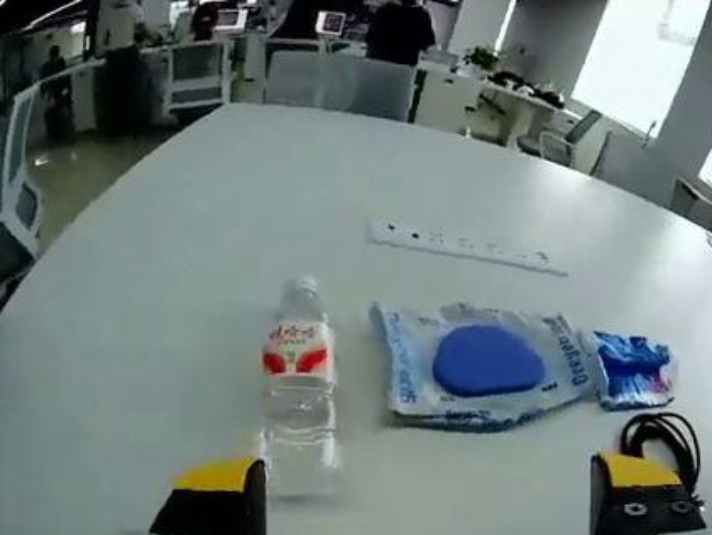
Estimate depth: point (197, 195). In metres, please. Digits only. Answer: 0.483
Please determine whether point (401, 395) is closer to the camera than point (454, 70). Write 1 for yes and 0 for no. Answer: 1
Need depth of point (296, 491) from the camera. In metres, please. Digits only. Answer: 0.198
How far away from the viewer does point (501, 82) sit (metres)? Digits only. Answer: 2.927
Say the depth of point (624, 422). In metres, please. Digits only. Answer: 0.256
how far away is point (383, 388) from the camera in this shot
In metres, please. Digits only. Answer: 0.275
